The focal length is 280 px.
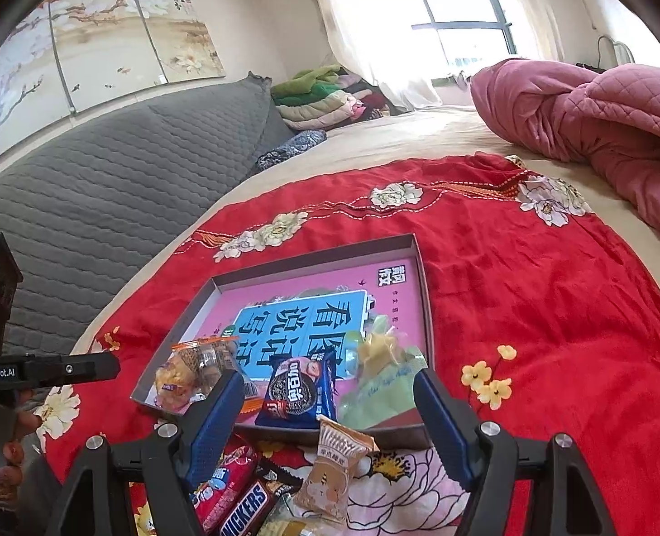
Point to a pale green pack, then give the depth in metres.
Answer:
[380, 385], 0.167 metres

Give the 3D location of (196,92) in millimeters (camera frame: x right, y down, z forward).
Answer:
(-650, -889, 1059)

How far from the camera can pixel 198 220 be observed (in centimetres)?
89.8

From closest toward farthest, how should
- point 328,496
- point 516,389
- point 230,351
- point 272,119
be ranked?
point 328,496 → point 516,389 → point 230,351 → point 272,119

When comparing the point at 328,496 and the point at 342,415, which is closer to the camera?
the point at 328,496

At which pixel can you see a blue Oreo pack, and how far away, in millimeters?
(300, 392), 184 millimeters

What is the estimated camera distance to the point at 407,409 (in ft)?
0.471

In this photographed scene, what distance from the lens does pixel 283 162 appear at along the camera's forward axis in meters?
1.192

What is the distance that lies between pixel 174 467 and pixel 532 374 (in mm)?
217

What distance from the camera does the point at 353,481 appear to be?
138 millimetres

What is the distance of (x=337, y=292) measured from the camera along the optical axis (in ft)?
1.023

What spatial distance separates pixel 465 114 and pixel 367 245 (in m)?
1.190

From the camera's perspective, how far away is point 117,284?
62.7cm

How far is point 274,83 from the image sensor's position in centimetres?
193.4

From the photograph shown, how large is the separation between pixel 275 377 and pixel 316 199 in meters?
0.442

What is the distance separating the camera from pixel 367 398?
167mm

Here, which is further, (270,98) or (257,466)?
(270,98)

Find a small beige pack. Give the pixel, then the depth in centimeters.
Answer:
(334, 471), 11.9 centimeters

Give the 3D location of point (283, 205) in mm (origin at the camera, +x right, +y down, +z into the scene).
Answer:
(-105, -141, 610)

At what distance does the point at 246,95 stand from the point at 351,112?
0.675 metres

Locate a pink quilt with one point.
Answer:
(606,127)
